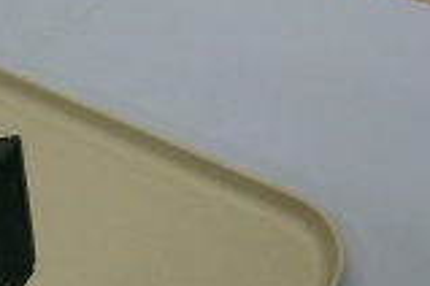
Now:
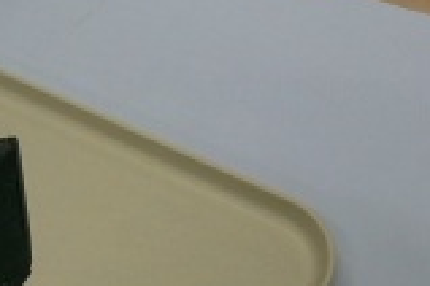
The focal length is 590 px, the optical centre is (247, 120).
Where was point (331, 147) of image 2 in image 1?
[338, 141]
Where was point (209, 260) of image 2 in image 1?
[216, 259]
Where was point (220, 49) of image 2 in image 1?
[224, 44]
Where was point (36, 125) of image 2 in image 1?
[39, 124]
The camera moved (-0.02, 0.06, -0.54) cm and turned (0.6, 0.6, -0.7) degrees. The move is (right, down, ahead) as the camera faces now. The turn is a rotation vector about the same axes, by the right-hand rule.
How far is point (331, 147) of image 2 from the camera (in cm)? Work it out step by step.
In image 1: (338, 141)
Lens distortion: small
With the camera's turn undone = (338, 141) rotated by (-0.6, -0.6, 0.7) degrees = (331, 148)
Shift in y = 148 - 147 = 1 px, too small to triangulate
Estimated depth ≈ 32.0 cm
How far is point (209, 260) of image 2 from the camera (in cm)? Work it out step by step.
In image 1: (216, 259)
Lens distortion: small
With the camera's turn undone = (216, 259) rotated by (-0.6, -0.6, 0.7) degrees = (208, 265)
Shift in y = 265 - 260 = 5 px, too small to triangulate
Estimated depth ≈ 26.0 cm
